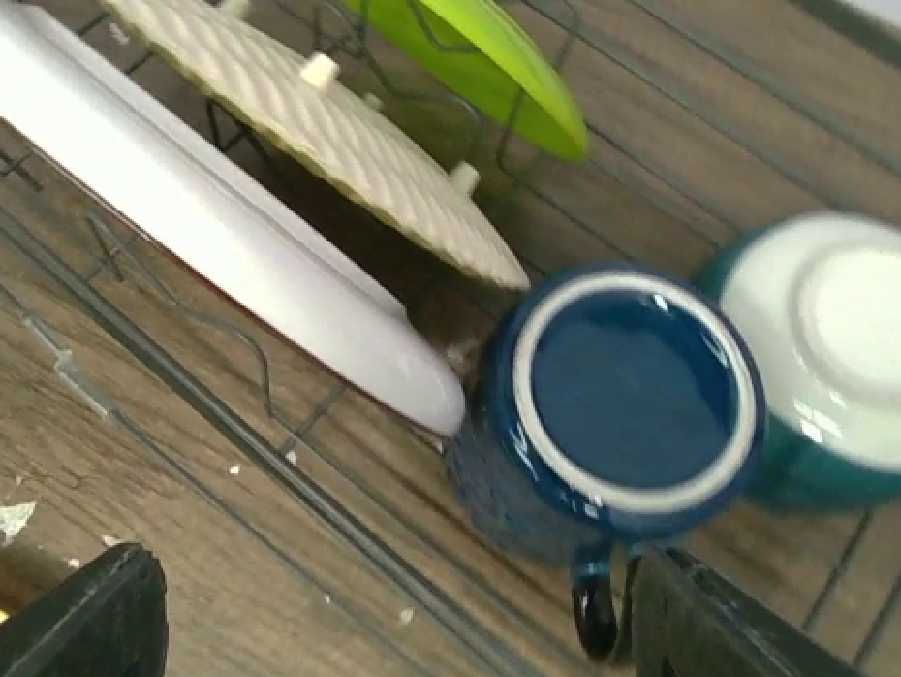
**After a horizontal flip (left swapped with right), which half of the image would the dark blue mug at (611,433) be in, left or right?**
left

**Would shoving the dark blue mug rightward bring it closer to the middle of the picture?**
no

